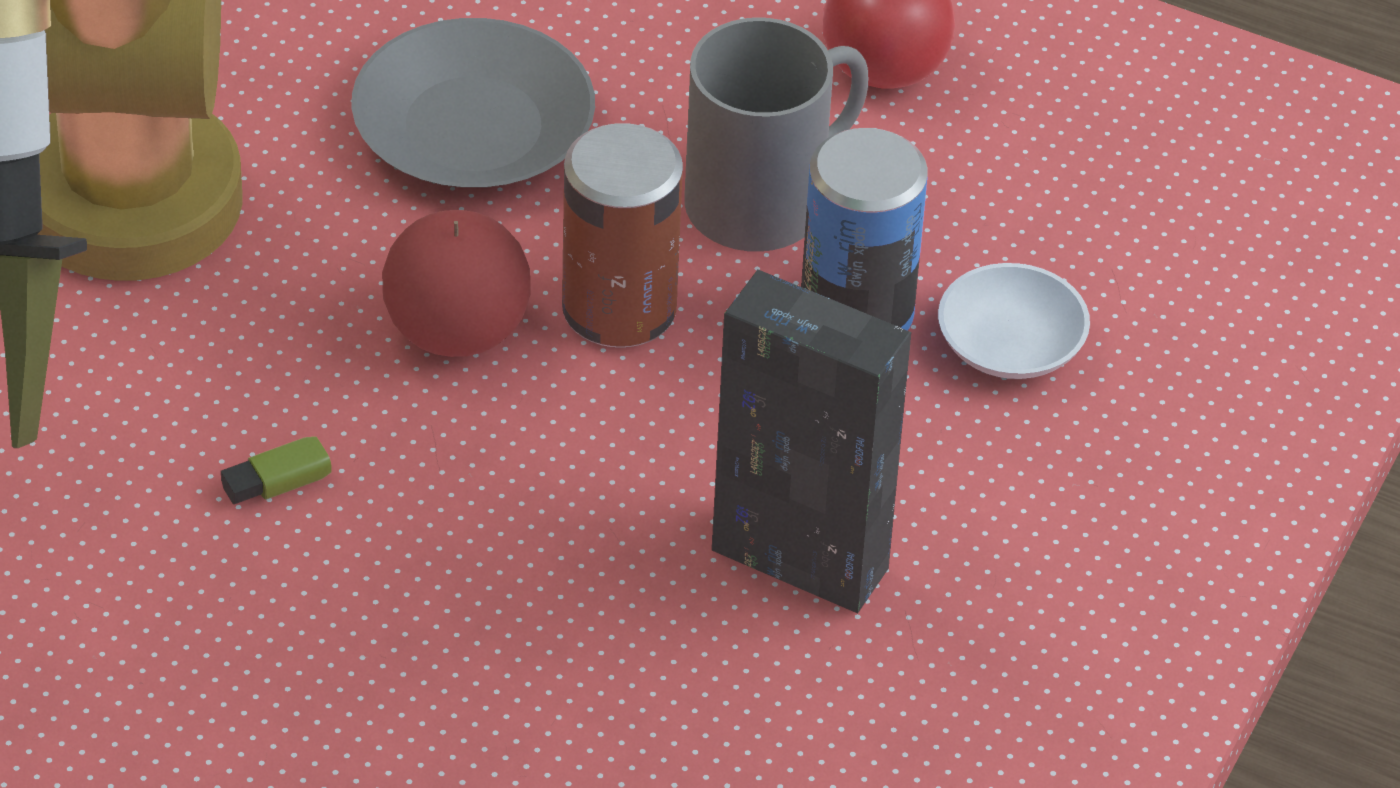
Operator: Say whether the spot at (x=1037, y=435) is located less than 5.7 metres from the camera that shot this. Yes or no?
Robot: Yes
Operator: what is distance between the can at (x=866, y=223) and the box at (x=808, y=439)
(Unit: m) Roughly is fine.
Robot: 0.2
Operator: How far are the bowl at (x=1013, y=320) and the plate at (x=472, y=102) from each other (m)? Roughly is fine.
Robot: 0.4
Operator: Tell me how far into the scene the bowl at (x=1013, y=320) sits, measured from the camera. (Unit: m) Roughly is fine.
Robot: 2.7
Operator: So how far away from us is the can at (x=866, y=223) in this picture (m)? Roughly is fine.
Robot: 2.6
